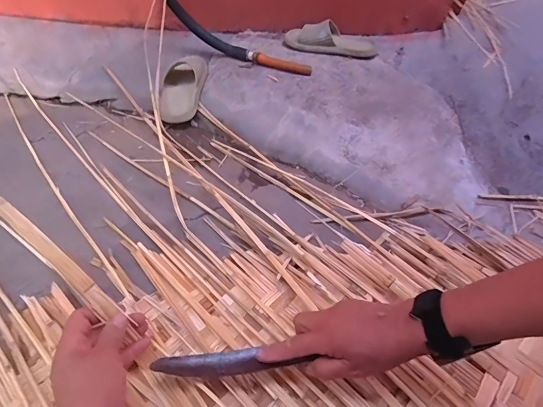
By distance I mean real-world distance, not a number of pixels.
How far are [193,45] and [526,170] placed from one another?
36.73 inches

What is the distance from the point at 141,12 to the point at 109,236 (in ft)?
2.538

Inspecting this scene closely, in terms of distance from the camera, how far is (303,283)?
1.735 feet

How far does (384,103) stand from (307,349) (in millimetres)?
661

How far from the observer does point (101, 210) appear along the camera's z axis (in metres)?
0.617

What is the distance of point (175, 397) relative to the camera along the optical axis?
41.3cm

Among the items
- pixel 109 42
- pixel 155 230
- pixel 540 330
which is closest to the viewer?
pixel 540 330

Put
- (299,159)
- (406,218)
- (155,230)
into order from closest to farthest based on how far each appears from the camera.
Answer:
1. (155,230)
2. (406,218)
3. (299,159)

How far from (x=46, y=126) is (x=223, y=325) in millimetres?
623

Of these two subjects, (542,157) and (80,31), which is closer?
(542,157)

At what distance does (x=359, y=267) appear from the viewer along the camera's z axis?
56.3 cm

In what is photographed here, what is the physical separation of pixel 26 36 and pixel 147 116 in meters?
0.537

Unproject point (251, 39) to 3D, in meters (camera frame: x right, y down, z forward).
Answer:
(-0.060, -0.484, 1.051)

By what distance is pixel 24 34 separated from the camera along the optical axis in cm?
101.8

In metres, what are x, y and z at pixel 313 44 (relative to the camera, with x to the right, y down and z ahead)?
(0.118, -0.447, 1.003)

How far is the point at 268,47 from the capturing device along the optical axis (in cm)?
103.0

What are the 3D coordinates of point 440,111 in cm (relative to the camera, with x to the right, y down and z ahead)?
(40.7, -22.3, 86.2)

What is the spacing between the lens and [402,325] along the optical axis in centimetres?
36.0

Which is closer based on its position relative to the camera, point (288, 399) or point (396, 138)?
point (288, 399)

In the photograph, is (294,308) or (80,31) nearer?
(294,308)

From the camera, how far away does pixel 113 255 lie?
544mm

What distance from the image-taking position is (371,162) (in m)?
0.750

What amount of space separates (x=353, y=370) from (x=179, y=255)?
0.306 m
